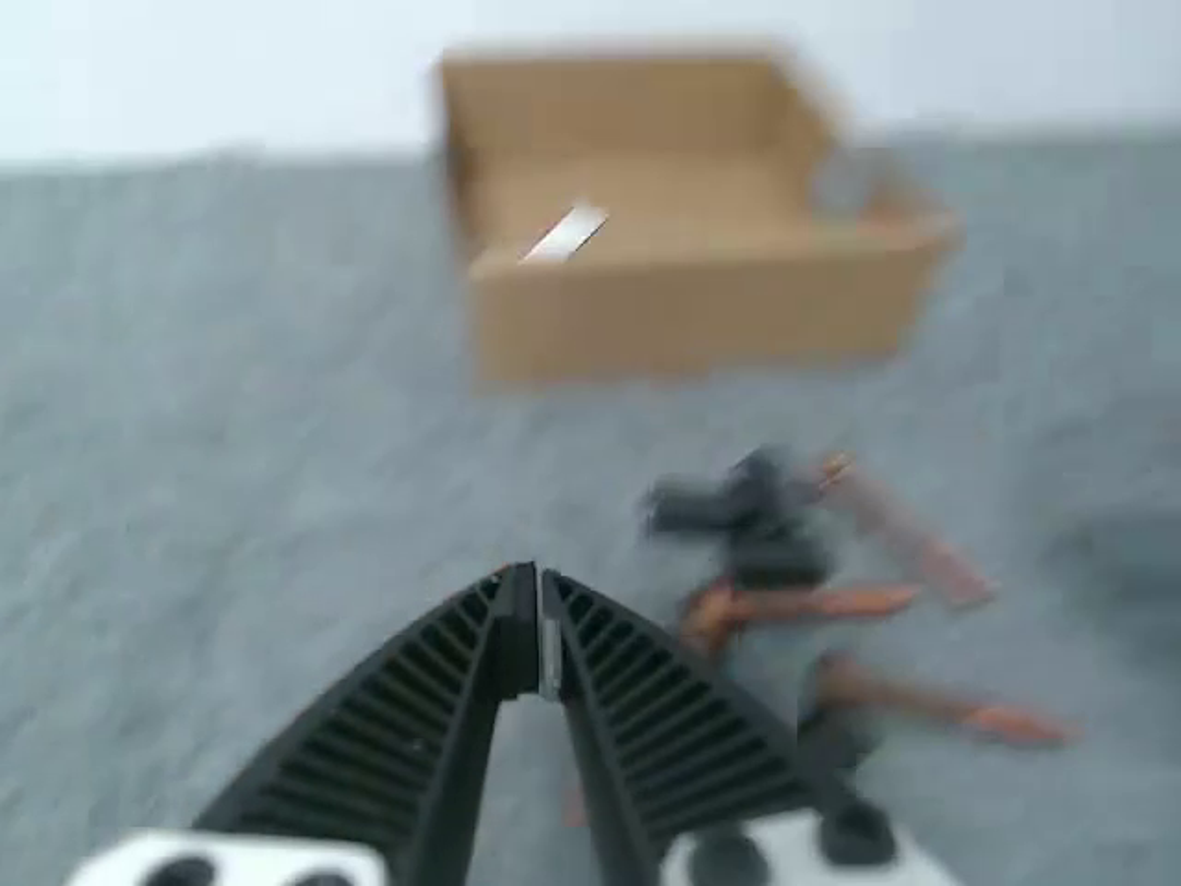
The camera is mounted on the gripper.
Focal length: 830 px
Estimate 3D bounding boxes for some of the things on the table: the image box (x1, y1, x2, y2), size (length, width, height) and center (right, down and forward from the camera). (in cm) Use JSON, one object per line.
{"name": "black plastic part", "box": [725, 533, 832, 589], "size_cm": [3.3, 1.5, 1.6], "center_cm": [6.4, 4.3, 28.5]}
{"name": "black plastic part", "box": [648, 482, 755, 535], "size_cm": [3.6, 1.4, 1.6], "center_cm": [3.8, 2.7, 29.8]}
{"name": "black plastic part", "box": [725, 449, 805, 532], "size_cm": [3.9, 2.2, 1.6], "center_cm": [5.9, 1.9, 30.7]}

